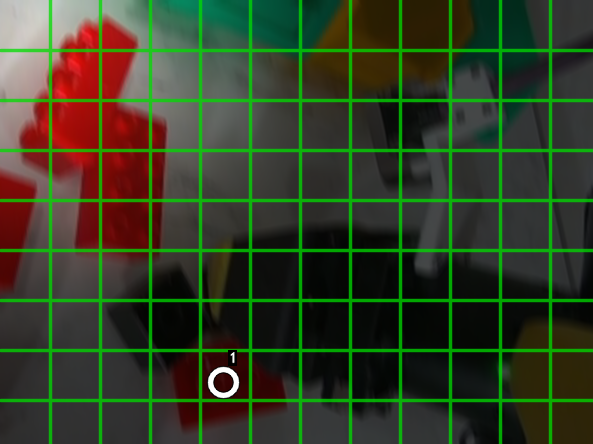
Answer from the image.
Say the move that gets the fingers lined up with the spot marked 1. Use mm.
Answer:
2 mm right, 135 mm down
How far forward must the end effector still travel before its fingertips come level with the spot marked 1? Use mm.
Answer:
about 107 mm
